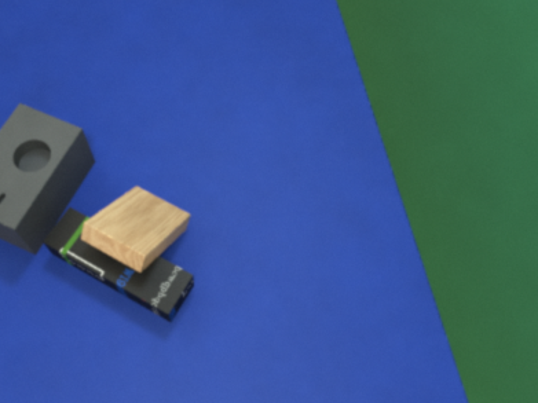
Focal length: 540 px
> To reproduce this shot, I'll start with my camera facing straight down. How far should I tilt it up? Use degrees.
27
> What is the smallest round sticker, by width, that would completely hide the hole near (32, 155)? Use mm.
29
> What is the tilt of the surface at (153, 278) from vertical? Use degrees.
90
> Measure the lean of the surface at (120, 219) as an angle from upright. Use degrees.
56
